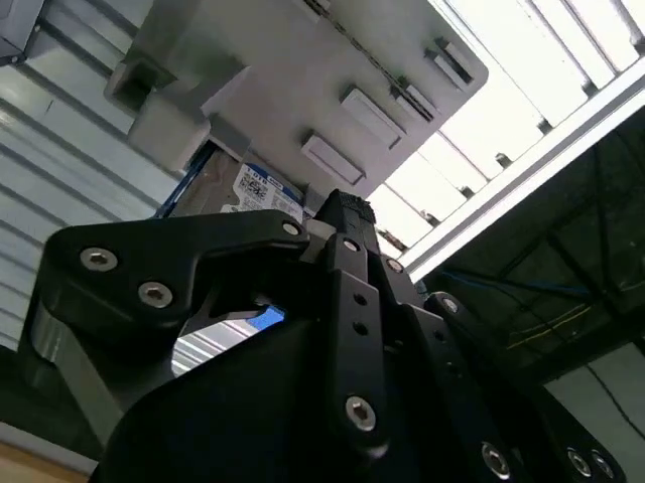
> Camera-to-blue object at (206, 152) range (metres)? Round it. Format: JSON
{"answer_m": 0.29}
